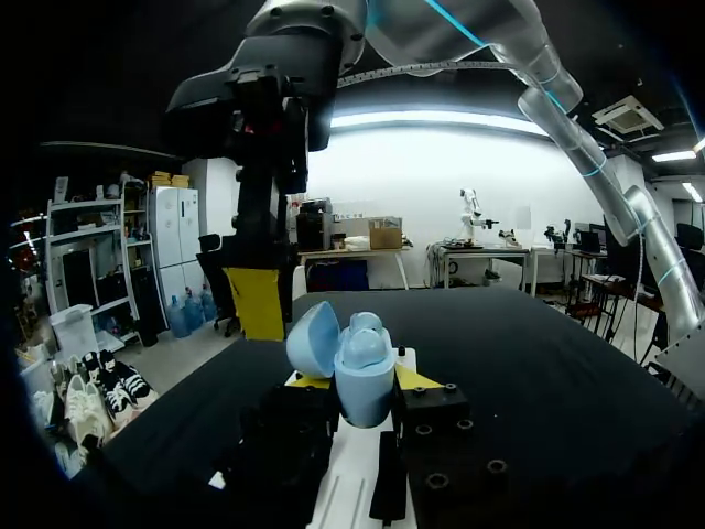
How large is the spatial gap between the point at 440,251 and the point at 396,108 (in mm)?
1943

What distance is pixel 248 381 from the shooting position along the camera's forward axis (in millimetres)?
265

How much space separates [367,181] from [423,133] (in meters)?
1.081

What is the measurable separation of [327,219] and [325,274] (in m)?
0.692

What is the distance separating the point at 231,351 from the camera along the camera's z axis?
34.9 cm

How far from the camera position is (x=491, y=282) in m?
2.713

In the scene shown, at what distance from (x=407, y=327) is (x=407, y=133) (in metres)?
3.203

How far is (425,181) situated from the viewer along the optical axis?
2848 mm

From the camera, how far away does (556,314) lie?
0.398 meters

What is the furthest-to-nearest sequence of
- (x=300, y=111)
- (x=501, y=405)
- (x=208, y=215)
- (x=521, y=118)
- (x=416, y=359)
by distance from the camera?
(x=208, y=215)
(x=521, y=118)
(x=416, y=359)
(x=501, y=405)
(x=300, y=111)

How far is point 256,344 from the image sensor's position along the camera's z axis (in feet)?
1.249

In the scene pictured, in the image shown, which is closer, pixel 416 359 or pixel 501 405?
pixel 501 405

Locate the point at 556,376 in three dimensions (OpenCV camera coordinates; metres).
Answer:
(0.249, 0.131, 0.212)

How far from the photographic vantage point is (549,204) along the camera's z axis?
2.520 m

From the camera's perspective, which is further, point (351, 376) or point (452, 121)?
point (452, 121)

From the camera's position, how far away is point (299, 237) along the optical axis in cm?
274.7

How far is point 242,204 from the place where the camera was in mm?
81

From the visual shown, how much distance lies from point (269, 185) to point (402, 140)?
11.001 feet

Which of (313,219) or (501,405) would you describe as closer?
(501,405)

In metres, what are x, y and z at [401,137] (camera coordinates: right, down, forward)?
(0.459, -1.966, 2.812)

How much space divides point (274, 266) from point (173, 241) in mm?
3413

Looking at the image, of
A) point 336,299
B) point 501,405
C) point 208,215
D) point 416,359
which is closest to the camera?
point 501,405

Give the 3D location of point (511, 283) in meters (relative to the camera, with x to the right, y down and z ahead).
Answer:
(1.792, 0.077, 2.525)
